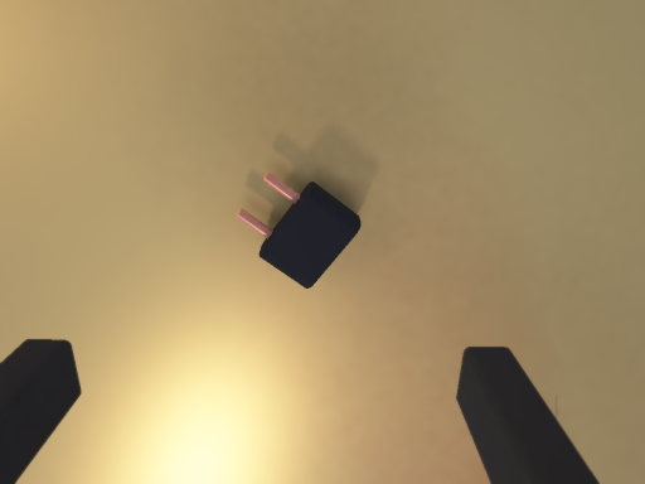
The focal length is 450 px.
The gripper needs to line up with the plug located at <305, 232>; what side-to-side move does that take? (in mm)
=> I'd say 5 millimetres to the right.
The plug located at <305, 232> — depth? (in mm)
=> Somewhere near 178 millimetres.
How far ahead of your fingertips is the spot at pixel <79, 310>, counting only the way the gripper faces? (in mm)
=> Still 102 millimetres.
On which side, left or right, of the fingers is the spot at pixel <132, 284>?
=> Left.
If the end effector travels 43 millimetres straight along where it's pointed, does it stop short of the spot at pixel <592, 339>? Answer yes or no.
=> Yes.
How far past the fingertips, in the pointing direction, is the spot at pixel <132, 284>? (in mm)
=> About 103 millimetres.
